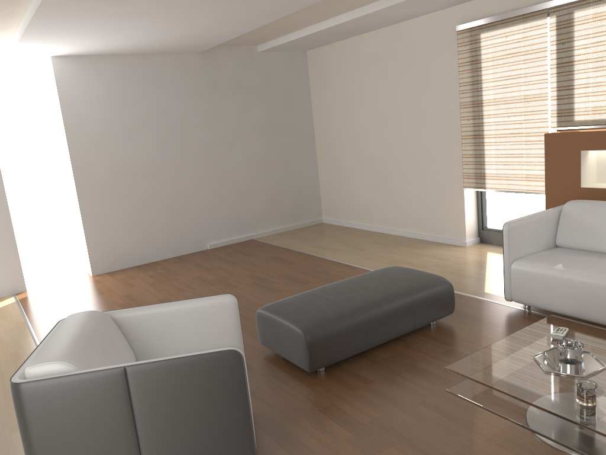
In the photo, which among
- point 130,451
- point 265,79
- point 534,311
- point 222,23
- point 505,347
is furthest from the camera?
point 265,79

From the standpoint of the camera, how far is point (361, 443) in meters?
2.50

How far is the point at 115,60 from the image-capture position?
241 inches

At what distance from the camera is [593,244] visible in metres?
3.86

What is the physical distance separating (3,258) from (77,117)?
175 centimetres

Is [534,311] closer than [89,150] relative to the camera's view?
Yes

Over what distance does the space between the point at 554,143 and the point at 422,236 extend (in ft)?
6.69

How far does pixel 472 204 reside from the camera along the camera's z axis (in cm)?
577

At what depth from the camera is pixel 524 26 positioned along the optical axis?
15.5ft

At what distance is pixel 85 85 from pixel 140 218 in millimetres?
1655

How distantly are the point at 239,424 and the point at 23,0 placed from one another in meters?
3.44

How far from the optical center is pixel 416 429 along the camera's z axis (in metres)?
2.57

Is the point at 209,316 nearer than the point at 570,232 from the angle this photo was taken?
Yes

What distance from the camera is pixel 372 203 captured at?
22.9 feet

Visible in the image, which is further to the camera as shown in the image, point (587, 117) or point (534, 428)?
point (587, 117)

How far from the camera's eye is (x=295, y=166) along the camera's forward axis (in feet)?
25.1

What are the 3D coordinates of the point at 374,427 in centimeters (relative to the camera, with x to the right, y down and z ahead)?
(36, 100, 262)

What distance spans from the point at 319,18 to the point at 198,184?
257 centimetres

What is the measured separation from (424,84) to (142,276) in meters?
3.83

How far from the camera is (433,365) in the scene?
3.18 metres

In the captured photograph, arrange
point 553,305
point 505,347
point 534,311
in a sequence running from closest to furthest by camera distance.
1. point 505,347
2. point 553,305
3. point 534,311

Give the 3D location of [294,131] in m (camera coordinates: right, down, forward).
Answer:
(-0.12, -1.38, 7.57)

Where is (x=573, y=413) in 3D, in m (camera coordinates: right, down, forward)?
(1.06, 0.73, 2.05)
